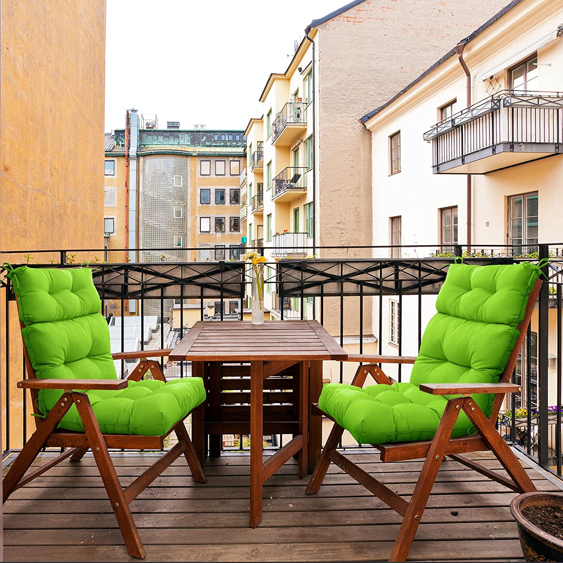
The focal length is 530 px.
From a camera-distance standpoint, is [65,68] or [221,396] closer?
[221,396]

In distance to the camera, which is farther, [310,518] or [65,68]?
[65,68]

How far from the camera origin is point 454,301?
284 cm

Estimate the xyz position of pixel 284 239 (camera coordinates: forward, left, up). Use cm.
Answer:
(1689, -10, 132)

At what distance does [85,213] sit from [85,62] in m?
2.63

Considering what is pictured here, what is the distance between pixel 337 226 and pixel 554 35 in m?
7.75

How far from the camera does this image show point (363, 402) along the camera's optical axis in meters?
2.22

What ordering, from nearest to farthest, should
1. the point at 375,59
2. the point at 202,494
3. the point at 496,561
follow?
the point at 496,561
the point at 202,494
the point at 375,59

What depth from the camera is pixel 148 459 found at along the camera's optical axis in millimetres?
2982

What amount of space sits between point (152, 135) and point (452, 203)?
2389cm

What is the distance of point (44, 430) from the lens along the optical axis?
2.24 m

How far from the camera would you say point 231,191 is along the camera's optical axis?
1230 inches

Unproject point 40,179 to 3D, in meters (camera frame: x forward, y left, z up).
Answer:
(7.02, 3.16, 1.33)

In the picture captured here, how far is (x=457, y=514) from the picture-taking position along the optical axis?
2377 mm

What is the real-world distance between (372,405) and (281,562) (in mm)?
683

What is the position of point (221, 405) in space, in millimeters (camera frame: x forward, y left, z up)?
(3008, 339, -698)

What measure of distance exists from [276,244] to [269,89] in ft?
20.5

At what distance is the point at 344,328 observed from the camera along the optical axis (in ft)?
48.0

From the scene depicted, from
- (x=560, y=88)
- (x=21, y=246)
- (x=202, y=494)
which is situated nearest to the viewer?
(x=202, y=494)

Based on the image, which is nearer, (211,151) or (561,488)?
(561,488)

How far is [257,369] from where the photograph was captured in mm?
2373

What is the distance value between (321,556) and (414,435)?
0.59 m

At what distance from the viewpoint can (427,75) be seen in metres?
11.0
